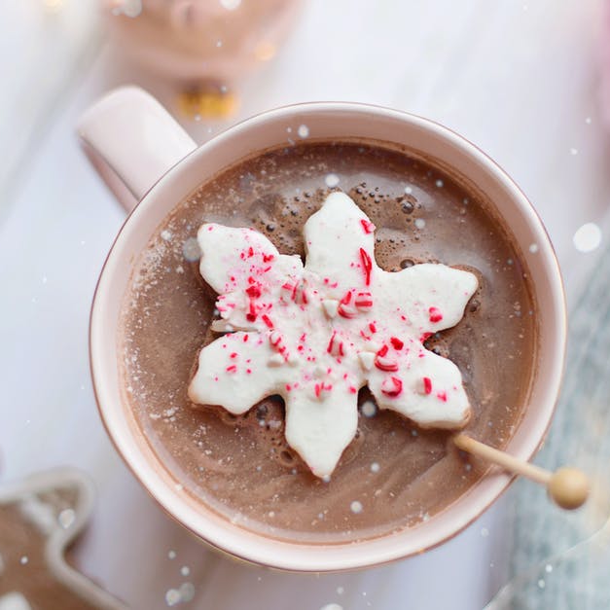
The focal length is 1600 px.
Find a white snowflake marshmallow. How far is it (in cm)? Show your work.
Position in the image: (327, 332)
Opposite edges: (203, 276), (460, 374)
Apparent size = √((460 - 203)² + (374 - 276)²) = 275 px
True size ≈ 5.4 cm
Depth = focal length · true size / apparent size = 1600 · 5.4 / 275 = 31.4 cm
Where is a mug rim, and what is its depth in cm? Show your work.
Position in the image: (376, 544)
Opposite edges: (145, 487), (548, 238)
Apparent size = √((548 - 145)² + (487 - 238)²) = 474 px
True size ≈ 9.4 cm
Depth = focal length · true size / apparent size = 1600 · 9.4 / 474 = 31.7 cm
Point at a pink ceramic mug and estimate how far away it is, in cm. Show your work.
Position in the image: (176, 174)
Opposite edges: (99, 100), (495, 497)
Apparent size = √((495 - 99)² + (497 - 100)²) = 561 px
True size ≈ 11.4 cm
Depth = focal length · true size / apparent size = 1600 · 11.4 / 561 = 32.5 cm
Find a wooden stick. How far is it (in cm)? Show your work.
Position in the image: (554, 482)
Opposite edges: (453, 437), (586, 495)
Apparent size = √((586 - 453)² + (495 - 437)²) = 145 px
True size ≈ 2.8 cm
Depth = focal length · true size / apparent size = 1600 · 2.8 / 145 = 30.9 cm
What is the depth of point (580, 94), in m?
0.382
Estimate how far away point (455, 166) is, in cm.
32.8
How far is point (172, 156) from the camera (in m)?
0.328
